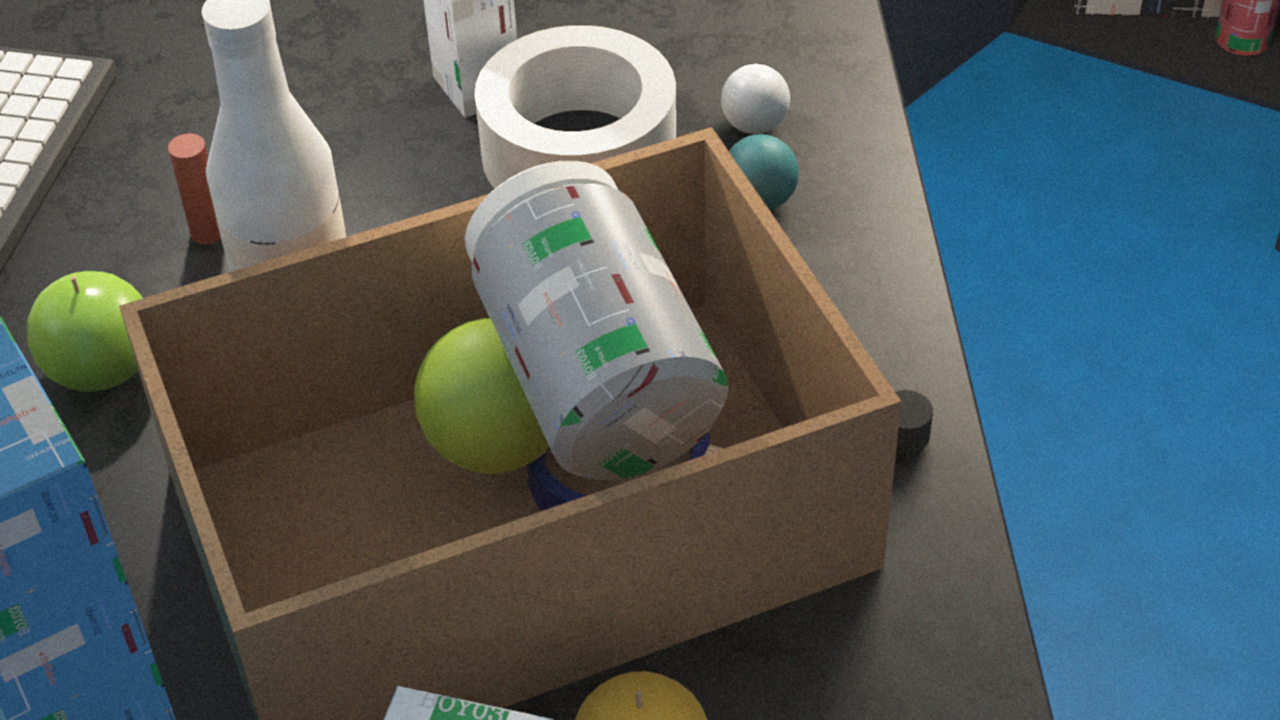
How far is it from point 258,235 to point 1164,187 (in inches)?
61.14

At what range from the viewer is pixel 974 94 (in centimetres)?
242.6

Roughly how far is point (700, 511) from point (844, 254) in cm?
28.1

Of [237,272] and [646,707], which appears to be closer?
[646,707]

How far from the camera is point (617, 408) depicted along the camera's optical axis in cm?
86.2

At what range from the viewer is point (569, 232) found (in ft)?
2.937

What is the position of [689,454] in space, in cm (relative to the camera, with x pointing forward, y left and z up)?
(102.2, -2.5, -4.7)

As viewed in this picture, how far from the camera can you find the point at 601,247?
0.891m

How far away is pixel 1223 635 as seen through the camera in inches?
74.45

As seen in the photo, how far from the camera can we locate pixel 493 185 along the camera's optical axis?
1.164 m

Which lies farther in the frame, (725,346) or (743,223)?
(725,346)

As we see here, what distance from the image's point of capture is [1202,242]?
2.246 m

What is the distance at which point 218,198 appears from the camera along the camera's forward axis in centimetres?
96.5

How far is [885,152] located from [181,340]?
433 millimetres

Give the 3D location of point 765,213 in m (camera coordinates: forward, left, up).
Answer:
(0.970, -0.060, 0.070)

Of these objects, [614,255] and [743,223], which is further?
[743,223]

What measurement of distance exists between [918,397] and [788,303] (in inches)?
3.93
